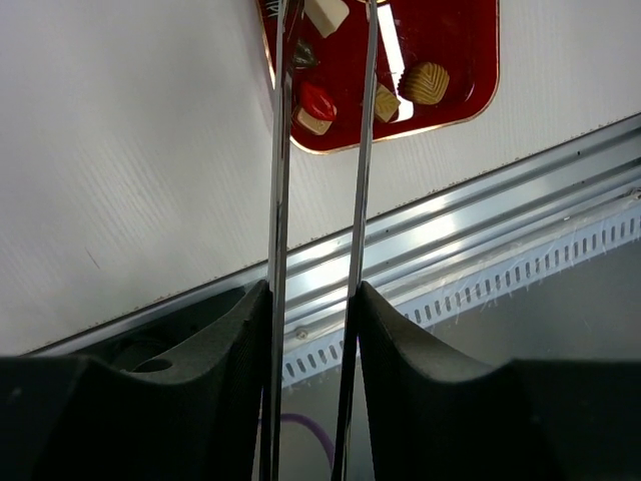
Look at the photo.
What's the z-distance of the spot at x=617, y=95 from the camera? 0.339 m
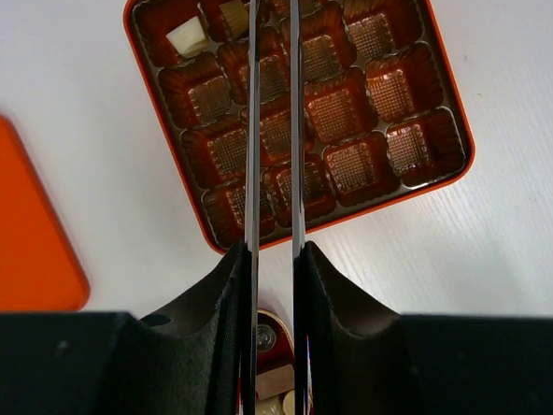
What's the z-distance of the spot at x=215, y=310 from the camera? 0.081 m
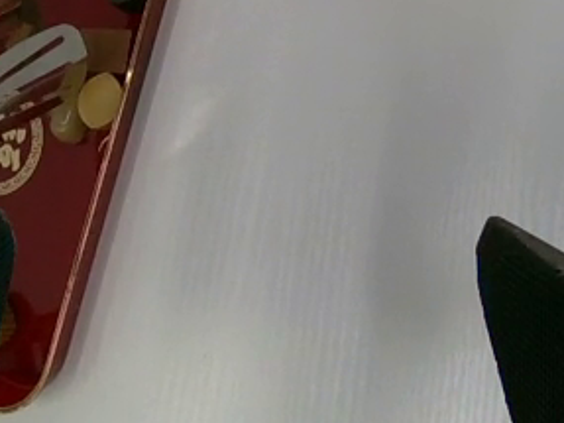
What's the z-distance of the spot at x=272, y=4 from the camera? 0.338 m
